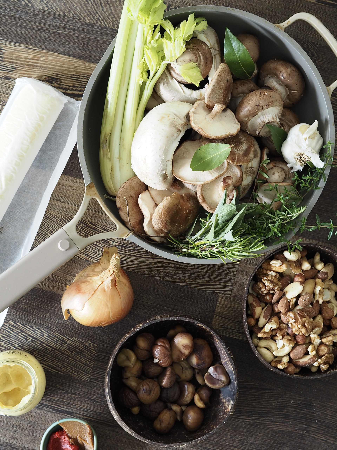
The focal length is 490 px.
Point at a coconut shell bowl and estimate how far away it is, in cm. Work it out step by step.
Location: (179, 430)
Edges: (114, 417), (231, 357)
Apparent span = sqrt((231 - 114)^2 + (417 - 357)^2) = 131 px
Real span ≈ 14.1 cm
Distance = focal length * real span / apparent span = 490 * 14.1 / 131 = 52.7 cm
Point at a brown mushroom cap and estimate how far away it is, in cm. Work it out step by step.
Location: (131, 203)
Edges: (129, 178), (133, 230)
Apparent span = sqrt((133 - 129)^2 + (230 - 178)^2) = 52 px
Real span ≈ 5.4 cm
Distance = focal length * real span / apparent span = 490 * 5.4 / 52 = 50.9 cm
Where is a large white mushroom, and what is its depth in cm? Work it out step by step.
Location: (159, 143)
Edges: (145, 183), (173, 101)
Apparent span = sqrt((173 - 145)^2 + (183 - 101)^2) = 87 px
Real span ≈ 8.3 cm
Distance = focal length * real span / apparent span = 490 * 8.3 / 87 = 46.7 cm
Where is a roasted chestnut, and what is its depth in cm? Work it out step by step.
Location: (200, 354)
Edges: (200, 368), (201, 338)
Apparent span = sqrt((201 - 200)^2 + (368 - 338)^2) = 30 px
Real span ≈ 3.2 cm
Distance = focal length * real span / apparent span = 490 * 3.2 / 30 = 52.3 cm
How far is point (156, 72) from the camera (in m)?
0.505
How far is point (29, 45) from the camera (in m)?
0.561
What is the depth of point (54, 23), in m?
0.559
